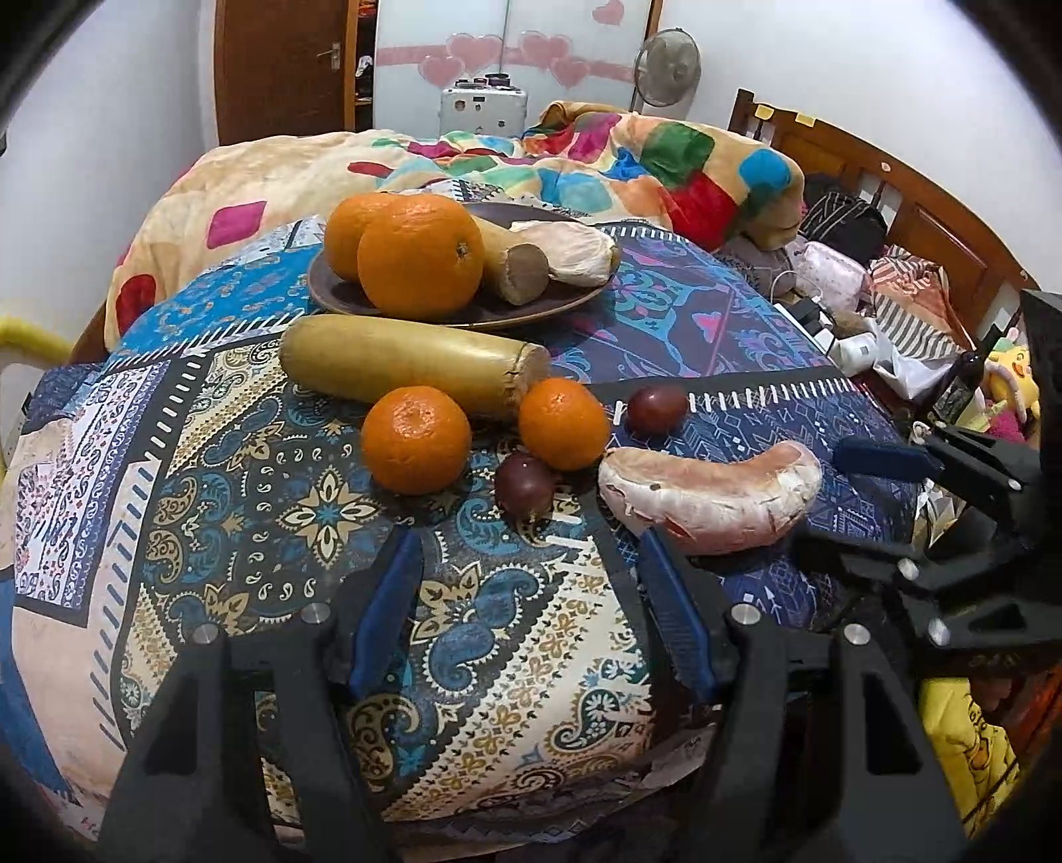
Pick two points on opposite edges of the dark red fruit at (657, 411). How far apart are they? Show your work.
Real span ≈ 2.0 cm
Edge pixels: (655, 385), (659, 435)
Span in pixels = √((659 - 655)² + (435 - 385)²) = 50 px
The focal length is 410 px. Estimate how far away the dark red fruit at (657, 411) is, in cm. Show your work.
Distance from the camera = focal length · real span / span in pixels = 410 · 2.0 / 50 = 16.4 cm
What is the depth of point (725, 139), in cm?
53.4
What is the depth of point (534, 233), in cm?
24.1
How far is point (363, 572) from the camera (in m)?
0.09
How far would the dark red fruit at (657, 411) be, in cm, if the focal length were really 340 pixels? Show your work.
Distance from the camera = focal length · real span / span in pixels = 340 · 2.0 / 50 = 13.6 cm
